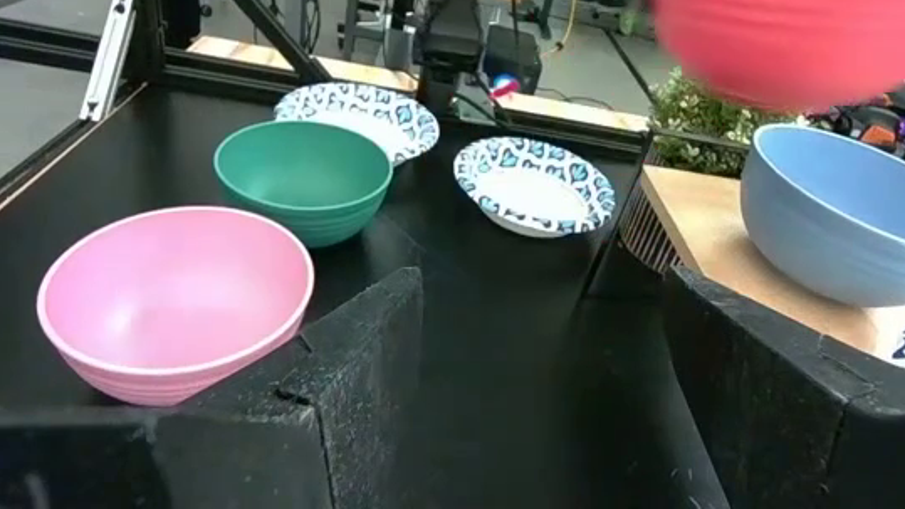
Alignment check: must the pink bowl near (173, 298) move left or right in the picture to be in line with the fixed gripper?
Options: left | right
right
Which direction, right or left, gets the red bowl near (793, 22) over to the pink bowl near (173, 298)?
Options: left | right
left
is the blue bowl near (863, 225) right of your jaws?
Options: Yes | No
Yes
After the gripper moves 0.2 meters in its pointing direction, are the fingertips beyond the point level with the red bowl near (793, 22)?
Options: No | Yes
Yes
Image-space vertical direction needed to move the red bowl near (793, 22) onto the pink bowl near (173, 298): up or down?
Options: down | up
down
